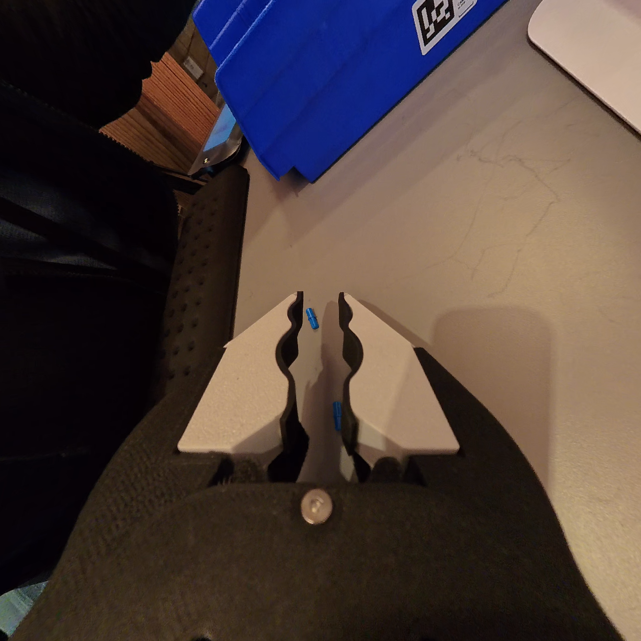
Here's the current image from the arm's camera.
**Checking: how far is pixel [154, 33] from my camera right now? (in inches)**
About 13.0 in.

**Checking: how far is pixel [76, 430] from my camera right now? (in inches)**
About 8.1 in.

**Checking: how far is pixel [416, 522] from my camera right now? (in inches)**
About 1.9 in.

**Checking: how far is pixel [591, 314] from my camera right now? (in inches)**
About 4.3 in.

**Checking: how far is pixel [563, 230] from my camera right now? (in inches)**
About 4.9 in.

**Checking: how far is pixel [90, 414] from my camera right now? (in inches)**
About 8.5 in.

